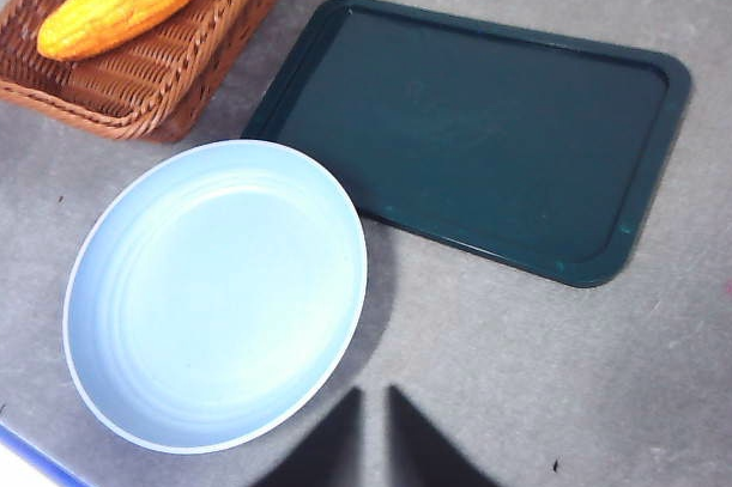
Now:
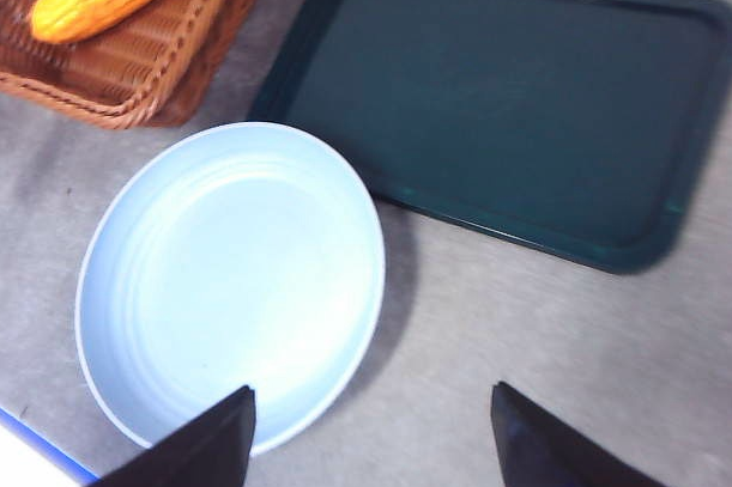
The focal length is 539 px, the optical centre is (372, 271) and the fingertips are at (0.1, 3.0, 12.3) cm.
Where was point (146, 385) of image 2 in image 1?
[128, 384]
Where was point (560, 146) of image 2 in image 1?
[525, 174]
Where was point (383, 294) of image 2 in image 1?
[364, 302]
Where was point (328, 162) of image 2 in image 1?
[318, 179]
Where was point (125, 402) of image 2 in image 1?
[108, 398]
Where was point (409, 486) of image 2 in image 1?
[382, 478]
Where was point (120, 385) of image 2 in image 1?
[103, 382]
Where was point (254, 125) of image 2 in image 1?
[249, 142]
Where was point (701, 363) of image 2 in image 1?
[648, 366]
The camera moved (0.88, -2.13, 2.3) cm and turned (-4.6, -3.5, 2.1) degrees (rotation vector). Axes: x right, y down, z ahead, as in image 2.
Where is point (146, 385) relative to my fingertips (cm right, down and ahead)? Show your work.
Same point in image 1: (128, 384)
Lens distortion: small
Without the rotation = (128, 384) rotated by (4.6, 3.5, -2.1) degrees = (173, 345)
Shift in y = 345 - 385 = -40 px
Pixels from centre = 345 - 271 = 74 px
Depth = (focal length · move down - pixels from centre · move ahead) / shift = (539 · (-2.13) - 74 · 2.3) / (-40) = (-1148.07 - 170.2) / (-40) = -1318.27 / (-40) = 33.0 cm
Right of the camera = (x - centre x) · depth / focal length = (146 - 372) · 33.0 / 539 = -13.8 cm
Down from the camera = (y - centre y) · depth / focal length = (385 - 271) · 33.0 / 539 = 7.0 cm
From the fingertips = (right, down, depth) - fingertips = (-13.8, 7.0, 33.0) - (0.1, 3.0, 12.3) = (-13.9, 4.0, 20.7) cm
If I closed now, would that point be between the fingertips? no
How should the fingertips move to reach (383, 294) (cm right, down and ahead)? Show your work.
Same point in image 1: (364, 302)
Lens distortion: small
Without the rotation = (364, 302) rotated by (4.6, 3.5, -2.1) degrees = (397, 258)
Shift in y = 258 - 294 = -36 px
Pixels from centre = 258 - 271 = -13 px
Depth = (focal length · move down - pixels from centre · move ahead) / shift = (539 · (-2.13) - (-13) · 2.3) / (-36) = (-1148.07 - (-29.9)) / (-36) = -1118.17 / (-36) = 31.1 cm
Right of the camera = (x - centre x) · depth / focal length = (383 - 372) · 31.1 / 539 = 0.6 cm
Down from the camera = (y - centre y) · depth / focal length = (294 - 271) · 31.1 / 539 = 1.3 cm
From the fingertips = (right, down, depth) - fingertips = (0.6, 1.3, 31.1) - (0.1, 3.0, 12.3) = (0.5, -1.7, 18.8) cm
If I closed now, would that point be between the fingertips? no
